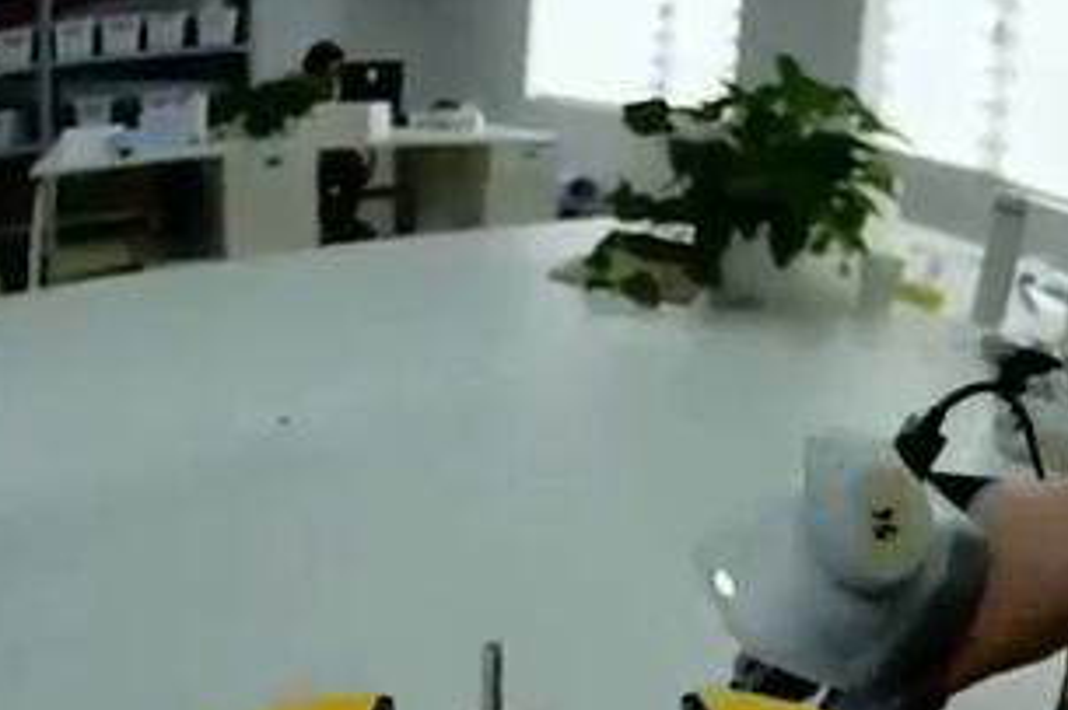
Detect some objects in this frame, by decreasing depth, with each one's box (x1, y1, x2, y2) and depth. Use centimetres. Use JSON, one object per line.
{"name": "white storage bin", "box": [144, 10, 193, 52], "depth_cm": 433.2}
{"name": "white storage bin", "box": [98, 14, 144, 59], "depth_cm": 416.0}
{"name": "white storage bin", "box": [53, 14, 98, 63], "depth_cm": 401.3}
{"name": "computer monitor", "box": [340, 59, 406, 115], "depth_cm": 367.1}
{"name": "green potted plant", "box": [585, 56, 900, 304], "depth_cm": 91.7}

